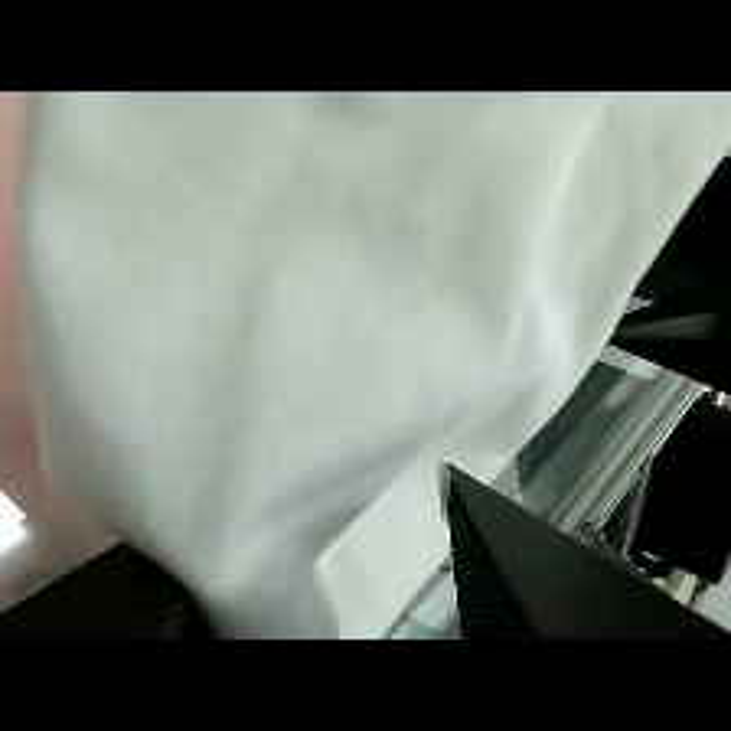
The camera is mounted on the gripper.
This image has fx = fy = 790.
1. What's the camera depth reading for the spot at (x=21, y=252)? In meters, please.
0.162 meters
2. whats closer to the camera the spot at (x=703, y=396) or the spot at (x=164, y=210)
The spot at (x=164, y=210)
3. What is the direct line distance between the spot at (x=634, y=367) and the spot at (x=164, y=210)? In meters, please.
0.424 meters
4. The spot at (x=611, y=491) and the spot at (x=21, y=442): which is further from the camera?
The spot at (x=611, y=491)
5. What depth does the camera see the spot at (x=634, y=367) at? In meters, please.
0.541 meters
